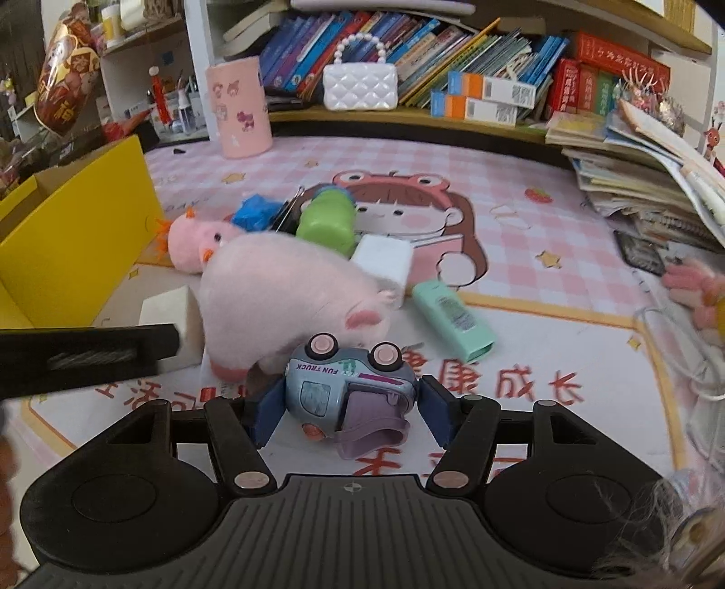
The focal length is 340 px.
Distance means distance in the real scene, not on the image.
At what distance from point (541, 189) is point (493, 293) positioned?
239mm

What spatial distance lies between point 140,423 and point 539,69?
26.17 inches

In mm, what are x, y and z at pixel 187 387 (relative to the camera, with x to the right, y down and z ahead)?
(-108, 56, 200)

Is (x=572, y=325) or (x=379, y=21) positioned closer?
(x=572, y=325)

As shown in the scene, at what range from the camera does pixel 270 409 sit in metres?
0.11

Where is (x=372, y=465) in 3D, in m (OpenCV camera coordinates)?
(0.011, 0.086, 0.162)

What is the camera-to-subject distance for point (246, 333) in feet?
0.54

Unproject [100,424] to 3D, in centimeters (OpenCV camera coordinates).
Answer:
(-17.4, 8.5, 17.6)

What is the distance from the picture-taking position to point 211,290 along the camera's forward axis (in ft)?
0.53

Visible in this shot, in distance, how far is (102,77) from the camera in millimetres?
596

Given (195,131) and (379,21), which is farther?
(195,131)

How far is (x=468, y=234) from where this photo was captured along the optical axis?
1.003ft

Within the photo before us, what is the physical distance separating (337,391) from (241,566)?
90mm

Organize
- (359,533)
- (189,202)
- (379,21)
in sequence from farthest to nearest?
(379,21)
(189,202)
(359,533)

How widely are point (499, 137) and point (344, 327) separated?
1.594ft

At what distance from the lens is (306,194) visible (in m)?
0.38

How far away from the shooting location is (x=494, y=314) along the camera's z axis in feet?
0.76

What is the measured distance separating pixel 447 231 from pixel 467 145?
295 mm

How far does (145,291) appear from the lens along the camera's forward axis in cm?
27.2

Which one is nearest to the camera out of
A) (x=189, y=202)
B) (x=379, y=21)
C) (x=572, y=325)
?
(x=572, y=325)

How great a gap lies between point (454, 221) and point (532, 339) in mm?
154

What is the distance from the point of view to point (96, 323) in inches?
9.66

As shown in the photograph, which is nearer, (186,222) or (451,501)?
(451,501)
